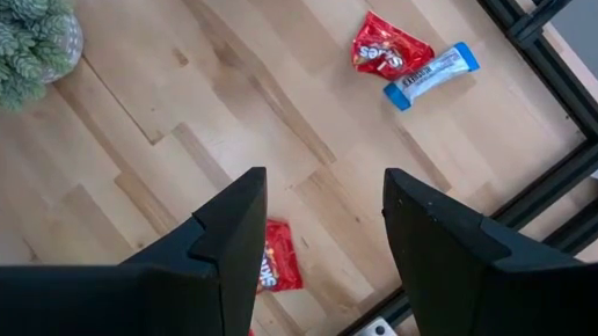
How far do the arm's fingertips sit from the red candy seen at 391,53?
approximately 293 mm
